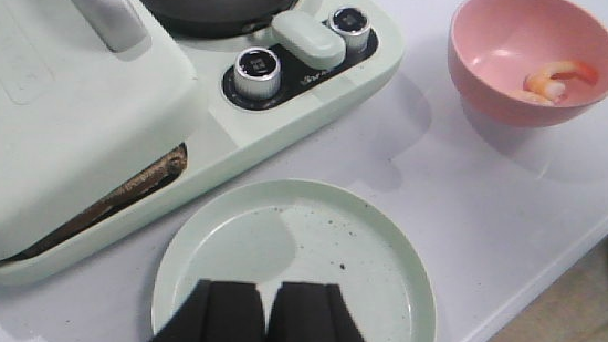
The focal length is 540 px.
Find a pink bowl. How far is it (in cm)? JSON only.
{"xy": [507, 31], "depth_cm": 49.0}
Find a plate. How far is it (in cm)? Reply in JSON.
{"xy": [264, 234], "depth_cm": 39.8}
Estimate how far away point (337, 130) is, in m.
0.456
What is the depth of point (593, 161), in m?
0.452
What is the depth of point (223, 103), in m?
0.388
